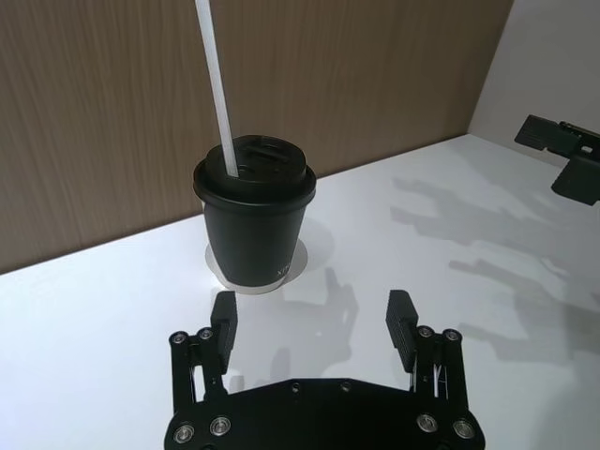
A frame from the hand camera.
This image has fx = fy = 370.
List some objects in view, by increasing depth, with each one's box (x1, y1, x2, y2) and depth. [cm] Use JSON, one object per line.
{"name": "white straw", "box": [195, 0, 239, 177], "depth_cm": 19.9}
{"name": "black coffee cup", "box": [194, 135, 316, 293], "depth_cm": 24.6}

